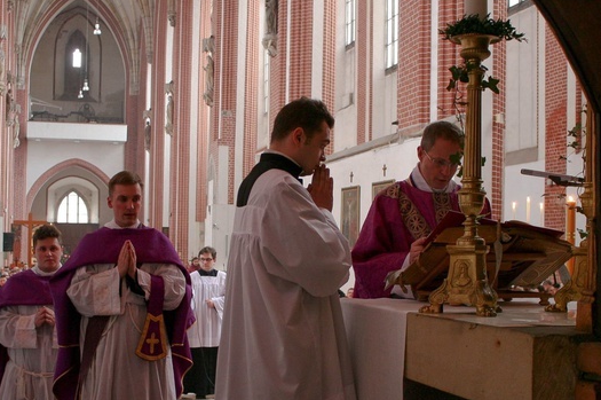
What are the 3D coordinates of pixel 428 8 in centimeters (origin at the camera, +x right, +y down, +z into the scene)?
(153, -228, 992)

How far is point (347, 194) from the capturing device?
41.0 feet

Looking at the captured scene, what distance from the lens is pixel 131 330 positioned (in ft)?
14.6

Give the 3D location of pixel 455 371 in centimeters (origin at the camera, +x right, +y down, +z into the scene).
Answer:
(42, 47, 222)

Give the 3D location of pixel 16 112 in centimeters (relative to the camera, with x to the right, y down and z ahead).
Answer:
(-1137, -348, 3269)

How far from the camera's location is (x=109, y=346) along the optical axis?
440cm

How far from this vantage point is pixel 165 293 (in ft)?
15.0

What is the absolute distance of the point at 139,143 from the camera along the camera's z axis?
40986 mm

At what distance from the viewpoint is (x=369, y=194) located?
11.5 metres

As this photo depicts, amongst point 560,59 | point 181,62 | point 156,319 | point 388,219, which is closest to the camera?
point 388,219

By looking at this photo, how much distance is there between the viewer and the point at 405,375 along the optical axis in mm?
2562

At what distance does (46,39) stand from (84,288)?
41033 mm

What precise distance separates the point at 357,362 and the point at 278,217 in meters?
0.63

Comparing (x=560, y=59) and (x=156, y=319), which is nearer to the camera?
(x=156, y=319)

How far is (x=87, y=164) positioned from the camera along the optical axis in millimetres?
40007

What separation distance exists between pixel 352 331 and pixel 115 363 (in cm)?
176

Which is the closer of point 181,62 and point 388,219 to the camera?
point 388,219

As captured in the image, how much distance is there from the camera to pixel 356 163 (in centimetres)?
1212

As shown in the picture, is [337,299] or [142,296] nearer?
[337,299]

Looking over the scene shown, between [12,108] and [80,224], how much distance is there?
12.7 m

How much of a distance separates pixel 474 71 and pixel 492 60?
22.3 ft

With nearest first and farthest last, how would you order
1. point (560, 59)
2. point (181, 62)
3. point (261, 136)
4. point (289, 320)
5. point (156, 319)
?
point (289, 320) → point (156, 319) → point (560, 59) → point (261, 136) → point (181, 62)

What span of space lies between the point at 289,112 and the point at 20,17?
1420 inches
